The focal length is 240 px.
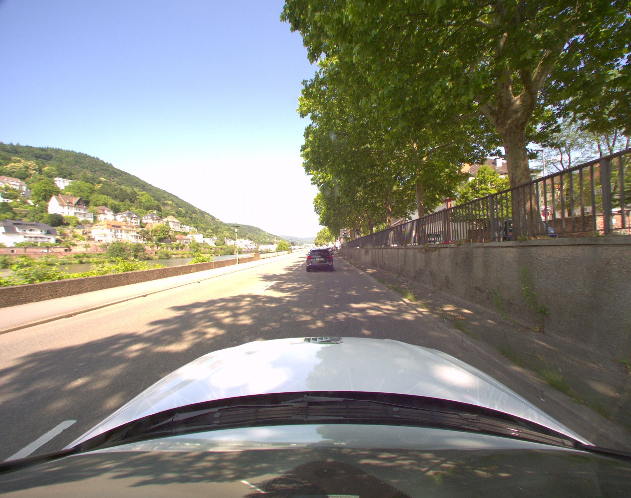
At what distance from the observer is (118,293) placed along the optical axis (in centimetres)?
948

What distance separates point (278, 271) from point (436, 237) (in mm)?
11733

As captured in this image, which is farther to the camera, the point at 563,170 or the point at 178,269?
the point at 178,269

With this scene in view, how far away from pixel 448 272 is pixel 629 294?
386 cm

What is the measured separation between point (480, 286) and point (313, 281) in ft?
22.6

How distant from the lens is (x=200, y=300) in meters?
7.40

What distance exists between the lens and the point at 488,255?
16.0 ft

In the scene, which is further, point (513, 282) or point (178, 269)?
point (178, 269)

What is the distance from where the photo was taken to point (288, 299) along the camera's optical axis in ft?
23.4

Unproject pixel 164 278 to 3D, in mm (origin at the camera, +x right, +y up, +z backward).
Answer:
(-9472, -1850, -14390)

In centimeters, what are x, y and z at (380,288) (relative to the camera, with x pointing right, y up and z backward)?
(224, -148, -871)

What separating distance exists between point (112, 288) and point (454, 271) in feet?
45.8

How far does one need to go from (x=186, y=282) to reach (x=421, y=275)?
1133cm

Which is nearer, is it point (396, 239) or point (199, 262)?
point (396, 239)

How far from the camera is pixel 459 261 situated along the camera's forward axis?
5.97 m

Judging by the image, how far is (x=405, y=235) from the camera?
10332 mm

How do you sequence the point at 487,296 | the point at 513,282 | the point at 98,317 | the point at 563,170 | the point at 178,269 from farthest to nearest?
the point at 178,269 > the point at 98,317 > the point at 487,296 > the point at 513,282 > the point at 563,170

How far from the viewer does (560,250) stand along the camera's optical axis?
3.41 metres

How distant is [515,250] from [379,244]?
11261mm

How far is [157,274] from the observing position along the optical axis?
1388cm

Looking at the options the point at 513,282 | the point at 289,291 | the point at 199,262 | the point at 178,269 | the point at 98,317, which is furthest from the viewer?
the point at 199,262

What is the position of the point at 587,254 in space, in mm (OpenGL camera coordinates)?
(3459, -91, -3052)

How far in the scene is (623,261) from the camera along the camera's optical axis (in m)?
2.69
